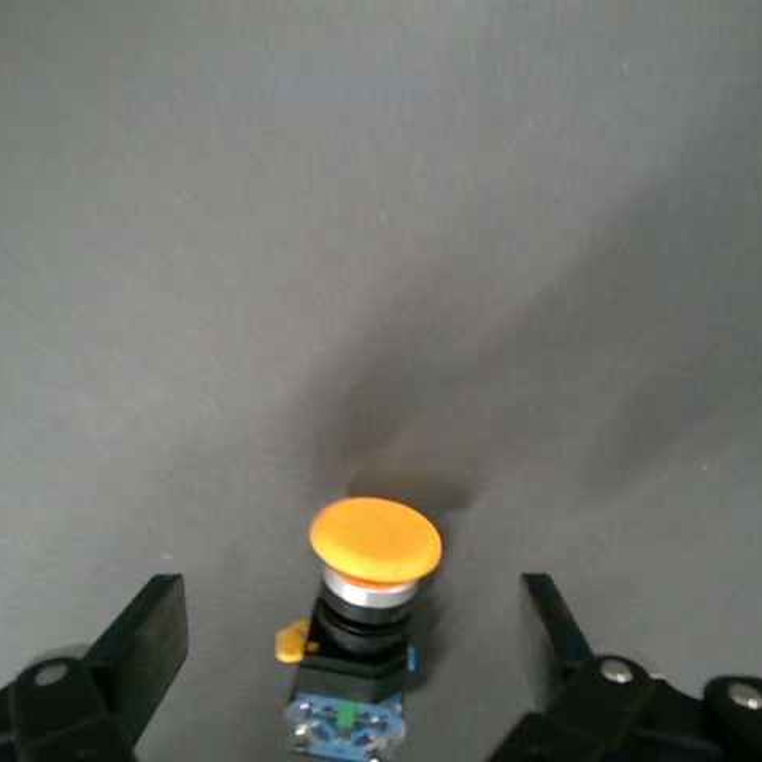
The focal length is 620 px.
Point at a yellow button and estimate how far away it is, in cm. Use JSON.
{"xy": [378, 540], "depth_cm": 17.2}
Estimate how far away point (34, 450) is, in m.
0.20
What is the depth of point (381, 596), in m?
0.17
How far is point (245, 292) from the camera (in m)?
0.18
